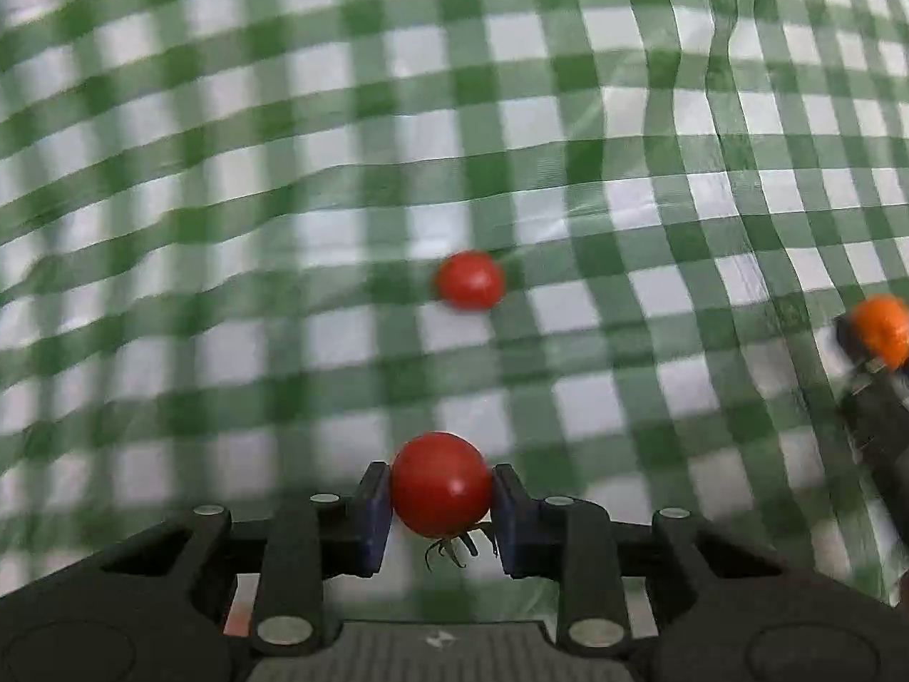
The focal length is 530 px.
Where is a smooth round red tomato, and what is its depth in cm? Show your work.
Pixel: (440, 477)
Opposite edges: (440, 432), (440, 537)
Apparent span = 537 − 432 = 105 px
Real span ≈ 2.9 cm
Depth = focal length × real span ÷ apparent span = 530 × 2.9 ÷ 105 = 14.6 cm
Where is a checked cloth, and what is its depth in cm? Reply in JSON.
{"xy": [198, 126], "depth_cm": 28.4}
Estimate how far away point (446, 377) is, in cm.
25.8
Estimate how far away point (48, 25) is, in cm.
21.4
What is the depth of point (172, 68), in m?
0.27
